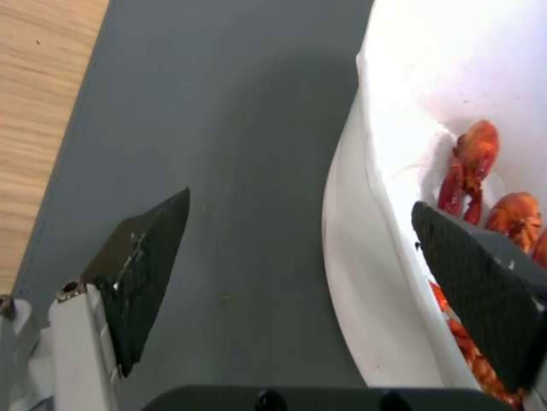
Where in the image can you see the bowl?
(352,274)

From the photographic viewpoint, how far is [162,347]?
0.470ft

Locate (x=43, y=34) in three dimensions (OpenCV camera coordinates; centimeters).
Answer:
(-15.3, -8.6, 18.2)

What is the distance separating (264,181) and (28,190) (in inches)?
5.33

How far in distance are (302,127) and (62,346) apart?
0.181 meters

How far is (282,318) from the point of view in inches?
6.53

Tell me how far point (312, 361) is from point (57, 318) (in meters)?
0.132

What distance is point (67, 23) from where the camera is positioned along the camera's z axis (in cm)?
19.0

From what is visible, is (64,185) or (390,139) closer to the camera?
(64,185)

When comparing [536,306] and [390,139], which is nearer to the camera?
[536,306]

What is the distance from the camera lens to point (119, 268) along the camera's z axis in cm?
8.0

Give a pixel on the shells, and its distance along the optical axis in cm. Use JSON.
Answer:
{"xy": [476, 154], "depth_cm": 20.6}

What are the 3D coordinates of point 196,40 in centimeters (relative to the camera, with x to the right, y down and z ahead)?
(-6.0, -9.8, 21.5)

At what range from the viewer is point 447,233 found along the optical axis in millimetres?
100

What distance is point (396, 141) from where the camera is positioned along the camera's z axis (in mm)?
209

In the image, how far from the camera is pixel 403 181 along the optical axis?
0.679ft

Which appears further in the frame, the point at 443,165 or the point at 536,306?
the point at 443,165

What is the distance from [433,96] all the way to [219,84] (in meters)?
0.162

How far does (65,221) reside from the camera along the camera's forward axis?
0.490 feet
